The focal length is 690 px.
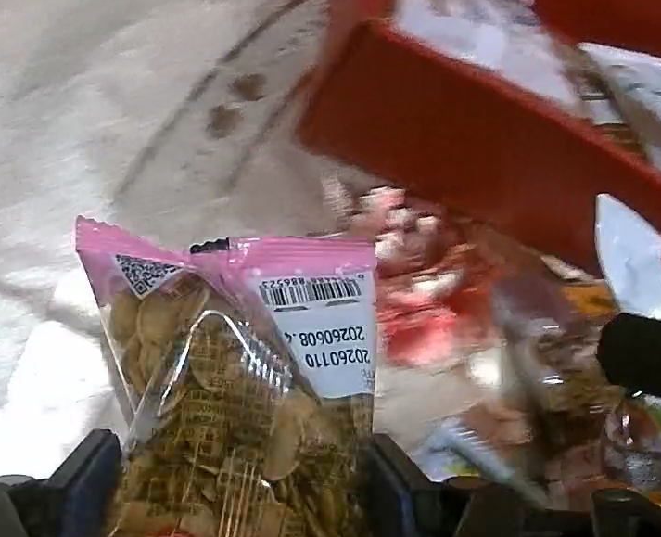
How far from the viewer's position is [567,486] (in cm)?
23.6

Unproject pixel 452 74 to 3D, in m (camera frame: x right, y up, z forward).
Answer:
(0.043, 0.066, 0.229)

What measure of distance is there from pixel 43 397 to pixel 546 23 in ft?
1.175

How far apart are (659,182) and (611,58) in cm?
14.1

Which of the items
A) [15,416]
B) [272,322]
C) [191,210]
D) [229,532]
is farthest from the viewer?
[191,210]

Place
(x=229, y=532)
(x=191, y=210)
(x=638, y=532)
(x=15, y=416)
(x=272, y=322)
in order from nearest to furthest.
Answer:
(x=638, y=532) < (x=229, y=532) < (x=272, y=322) < (x=15, y=416) < (x=191, y=210)

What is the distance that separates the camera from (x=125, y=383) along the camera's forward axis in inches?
5.29

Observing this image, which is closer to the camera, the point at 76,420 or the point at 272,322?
the point at 272,322

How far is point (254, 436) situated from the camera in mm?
133

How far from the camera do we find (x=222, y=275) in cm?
14.8

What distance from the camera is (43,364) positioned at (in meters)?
0.198

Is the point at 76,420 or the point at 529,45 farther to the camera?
the point at 529,45

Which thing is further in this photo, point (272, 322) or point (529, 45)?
point (529, 45)

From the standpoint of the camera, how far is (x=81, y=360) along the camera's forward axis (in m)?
0.204

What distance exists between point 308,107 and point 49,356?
13.2cm

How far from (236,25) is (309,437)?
213 mm

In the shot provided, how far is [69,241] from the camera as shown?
218 millimetres

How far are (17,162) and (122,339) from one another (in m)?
0.120

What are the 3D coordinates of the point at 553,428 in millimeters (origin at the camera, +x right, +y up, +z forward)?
(89, -62, 256)

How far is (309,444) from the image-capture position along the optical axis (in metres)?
0.135

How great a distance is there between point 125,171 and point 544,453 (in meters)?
0.189

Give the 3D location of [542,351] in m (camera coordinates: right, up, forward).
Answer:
(0.087, -0.033, 0.272)

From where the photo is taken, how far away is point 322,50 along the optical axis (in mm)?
292
